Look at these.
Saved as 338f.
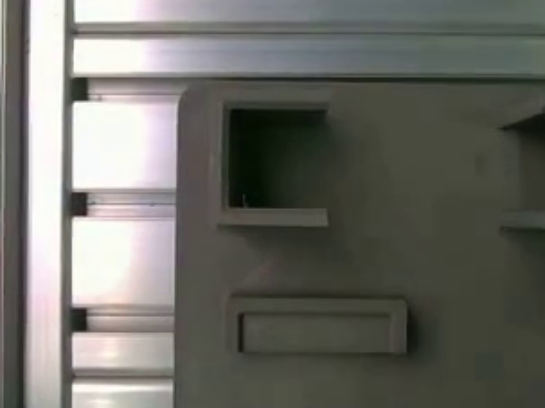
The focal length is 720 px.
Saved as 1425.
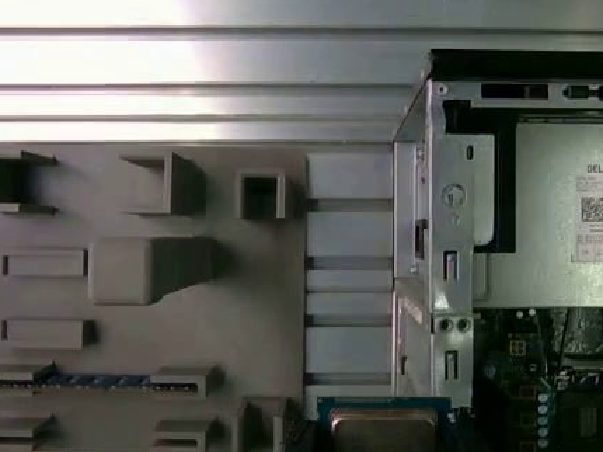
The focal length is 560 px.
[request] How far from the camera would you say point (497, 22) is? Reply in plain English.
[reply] Looking through the camera, point (497, 22) is about 0.376 meters away.
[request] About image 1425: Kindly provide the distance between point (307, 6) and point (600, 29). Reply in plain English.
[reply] The distance of point (307, 6) from point (600, 29) is about 0.206 meters.
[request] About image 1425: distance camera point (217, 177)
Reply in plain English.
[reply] The distance between the camera and point (217, 177) comes out to 0.385 meters.
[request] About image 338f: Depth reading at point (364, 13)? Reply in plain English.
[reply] The camera is separated from point (364, 13) by 0.248 meters.
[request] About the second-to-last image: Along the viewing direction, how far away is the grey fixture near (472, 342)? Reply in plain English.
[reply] From the look of it, the grey fixture near (472, 342) is 0.240 meters from the camera.
